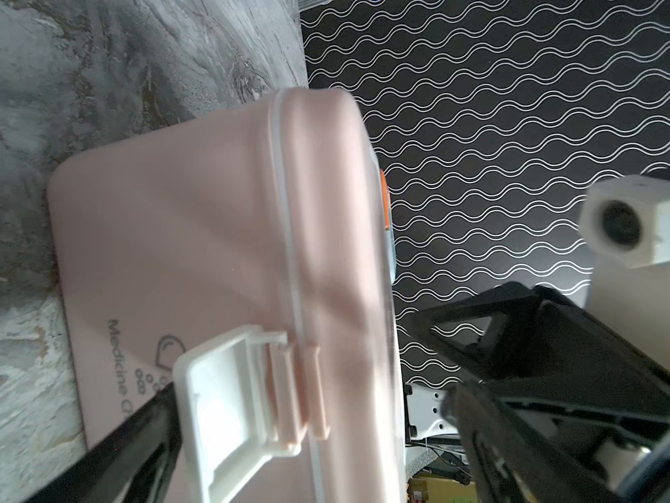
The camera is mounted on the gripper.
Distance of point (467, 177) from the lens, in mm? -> The depth is 634 mm.
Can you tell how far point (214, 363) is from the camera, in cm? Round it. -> Maybe 9 cm.
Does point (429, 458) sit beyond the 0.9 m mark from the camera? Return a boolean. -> false
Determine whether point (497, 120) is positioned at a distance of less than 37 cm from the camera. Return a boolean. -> false
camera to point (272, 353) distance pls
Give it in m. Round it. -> Roughly 0.10 m from the viewpoint.
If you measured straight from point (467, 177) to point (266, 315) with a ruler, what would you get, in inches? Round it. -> The distance is about 25 in.
